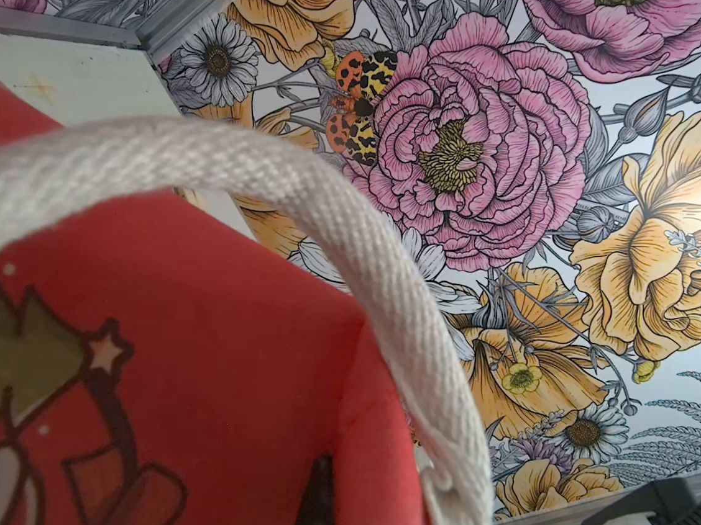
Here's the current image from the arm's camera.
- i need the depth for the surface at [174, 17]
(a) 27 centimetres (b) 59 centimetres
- b
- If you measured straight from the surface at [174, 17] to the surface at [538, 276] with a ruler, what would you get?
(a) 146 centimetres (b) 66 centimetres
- b
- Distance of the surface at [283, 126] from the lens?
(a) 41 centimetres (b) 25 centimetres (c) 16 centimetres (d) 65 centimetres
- d
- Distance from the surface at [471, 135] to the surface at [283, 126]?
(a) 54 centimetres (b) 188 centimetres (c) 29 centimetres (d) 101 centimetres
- c
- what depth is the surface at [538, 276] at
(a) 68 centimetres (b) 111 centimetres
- a
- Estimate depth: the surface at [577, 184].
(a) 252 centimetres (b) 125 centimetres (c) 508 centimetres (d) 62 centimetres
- d
